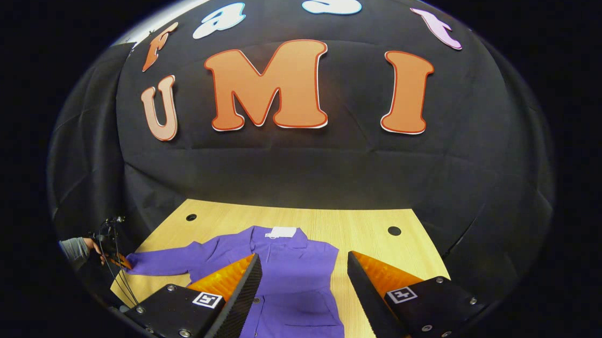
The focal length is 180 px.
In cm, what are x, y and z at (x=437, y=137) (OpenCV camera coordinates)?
(45.1, -13.3, 43.3)

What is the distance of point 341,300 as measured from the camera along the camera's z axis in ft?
0.948

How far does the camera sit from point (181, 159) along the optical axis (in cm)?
59.6

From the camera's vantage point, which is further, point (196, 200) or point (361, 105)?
point (196, 200)

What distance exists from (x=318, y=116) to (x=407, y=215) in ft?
1.900

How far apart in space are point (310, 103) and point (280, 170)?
26.9 cm

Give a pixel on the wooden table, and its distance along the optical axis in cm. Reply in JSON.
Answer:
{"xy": [372, 243], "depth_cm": 48.8}

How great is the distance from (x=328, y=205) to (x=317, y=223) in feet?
0.328

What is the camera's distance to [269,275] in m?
0.362

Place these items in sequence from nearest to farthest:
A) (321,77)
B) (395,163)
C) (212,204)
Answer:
(321,77) < (395,163) < (212,204)

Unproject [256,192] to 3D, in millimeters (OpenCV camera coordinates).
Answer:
(-175, 101, 658)

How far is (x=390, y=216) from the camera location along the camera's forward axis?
619 millimetres

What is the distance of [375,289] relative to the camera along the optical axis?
0.075m

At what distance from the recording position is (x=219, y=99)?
1.450 feet

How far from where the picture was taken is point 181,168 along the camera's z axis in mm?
623

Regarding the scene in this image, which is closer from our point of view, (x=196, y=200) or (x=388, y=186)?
(x=388, y=186)

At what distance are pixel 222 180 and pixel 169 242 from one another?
1.185 ft

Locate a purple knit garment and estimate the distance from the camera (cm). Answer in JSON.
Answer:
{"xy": [297, 286], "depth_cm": 32.8}

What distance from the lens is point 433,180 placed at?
53.2 centimetres
